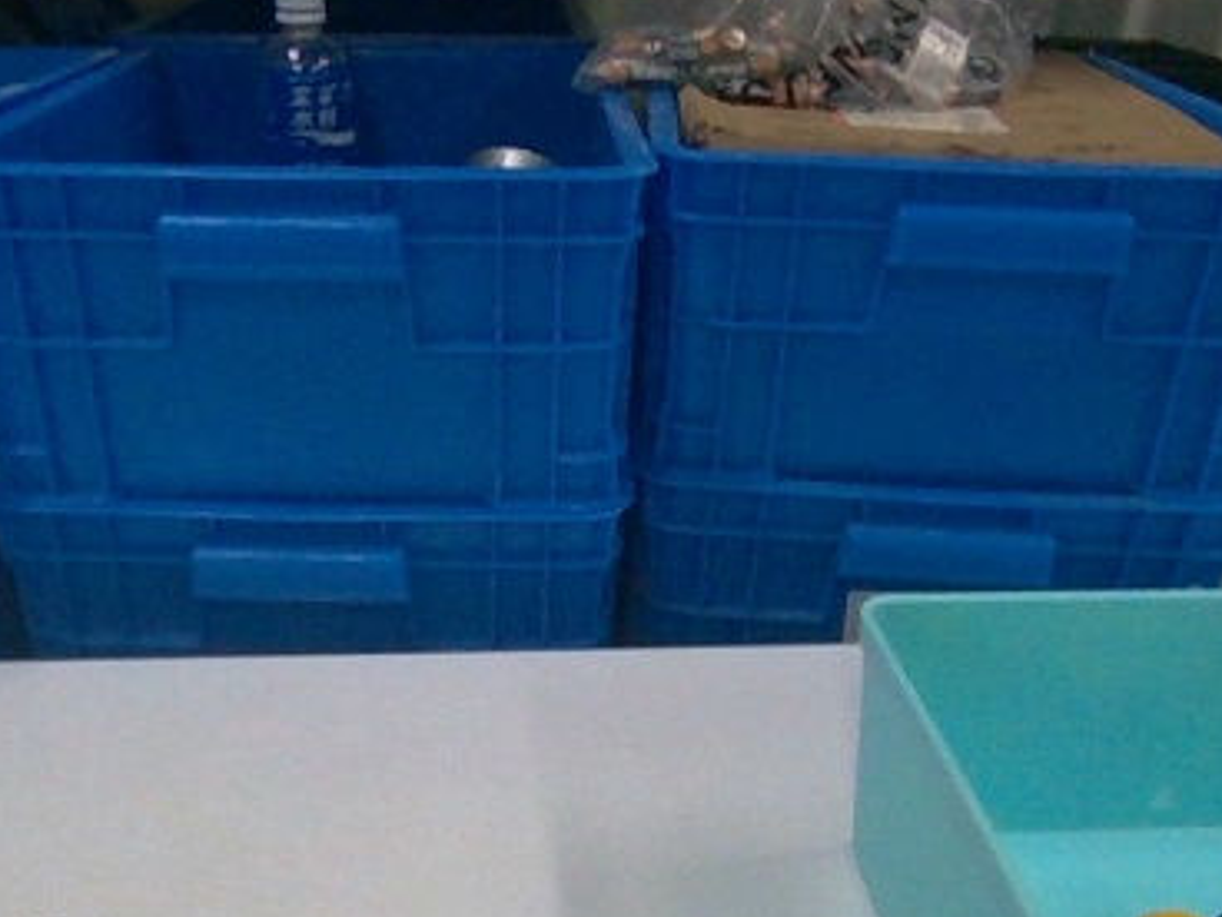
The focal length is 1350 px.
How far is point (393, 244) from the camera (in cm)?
55.7
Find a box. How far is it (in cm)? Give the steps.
Pixel: (775, 563)
Opposite edges: (640, 558), (1221, 578)
Span in the image = √((1221 − 640)² + (578 − 558)²) = 581 px
Physical span ≈ 29.5 cm
Distance from the camera = focal length × physical span ÷ span in the image = 1350 × 29.5 ÷ 581 = 68.5 cm
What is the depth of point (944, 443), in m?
0.656
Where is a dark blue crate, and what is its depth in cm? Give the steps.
Pixel: (117, 579)
Opposite edges: (13, 574), (611, 584)
Span in the image = √((611 − 13)² + (584 − 574)²) = 598 px
Physical span ≈ 29.2 cm
Distance from the camera = focal length × physical span ÷ span in the image = 1350 × 29.2 ÷ 598 = 65.9 cm
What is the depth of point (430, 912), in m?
0.466
